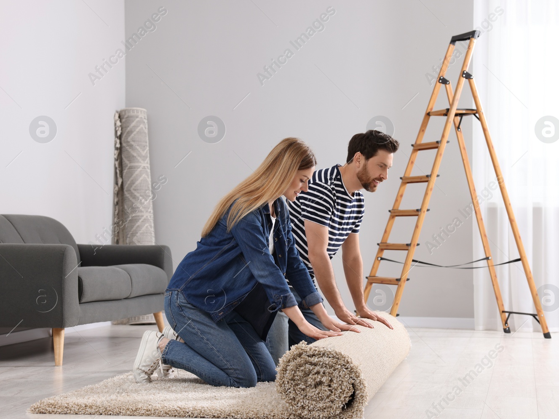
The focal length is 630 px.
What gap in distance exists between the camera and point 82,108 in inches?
181

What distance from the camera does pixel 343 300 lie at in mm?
4679

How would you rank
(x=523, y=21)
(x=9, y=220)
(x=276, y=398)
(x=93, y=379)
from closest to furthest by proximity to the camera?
(x=276, y=398)
(x=93, y=379)
(x=9, y=220)
(x=523, y=21)

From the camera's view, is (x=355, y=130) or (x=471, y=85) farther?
(x=355, y=130)

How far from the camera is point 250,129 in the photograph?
16.4 ft

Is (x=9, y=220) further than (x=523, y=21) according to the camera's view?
No

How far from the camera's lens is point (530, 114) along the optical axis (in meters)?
4.34

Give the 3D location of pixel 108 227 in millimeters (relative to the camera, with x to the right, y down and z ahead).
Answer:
(-1332, 141, 4927)

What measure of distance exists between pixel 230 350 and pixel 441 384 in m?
0.83

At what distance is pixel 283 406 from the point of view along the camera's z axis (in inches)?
76.1

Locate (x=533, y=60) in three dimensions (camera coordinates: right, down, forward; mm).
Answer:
(1773, -1036, 4345)

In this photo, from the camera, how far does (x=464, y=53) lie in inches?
178

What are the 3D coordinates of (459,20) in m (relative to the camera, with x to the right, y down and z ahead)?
(1.31, -1.38, 4.56)

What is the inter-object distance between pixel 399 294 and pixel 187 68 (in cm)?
263

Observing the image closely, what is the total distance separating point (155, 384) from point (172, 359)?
0.38 feet

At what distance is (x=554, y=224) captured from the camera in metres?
4.24

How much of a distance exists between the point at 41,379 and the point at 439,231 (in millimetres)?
2929

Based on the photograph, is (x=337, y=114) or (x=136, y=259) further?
(x=337, y=114)

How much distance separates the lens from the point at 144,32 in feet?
17.2

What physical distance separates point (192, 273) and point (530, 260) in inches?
113

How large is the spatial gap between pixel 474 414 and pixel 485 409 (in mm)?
92

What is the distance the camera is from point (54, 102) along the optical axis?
4270 millimetres

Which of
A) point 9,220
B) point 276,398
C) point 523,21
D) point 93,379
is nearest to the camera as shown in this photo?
point 276,398
